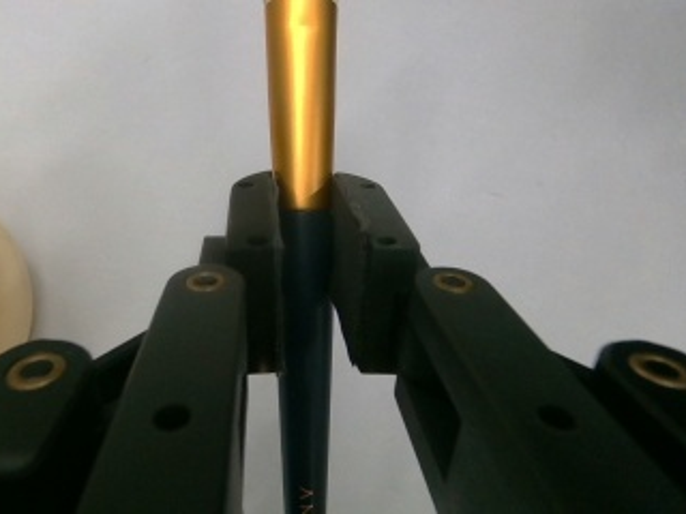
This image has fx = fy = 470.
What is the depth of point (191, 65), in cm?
22.4
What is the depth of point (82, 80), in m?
0.218
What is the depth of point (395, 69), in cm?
22.7
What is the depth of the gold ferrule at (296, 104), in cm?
9.9
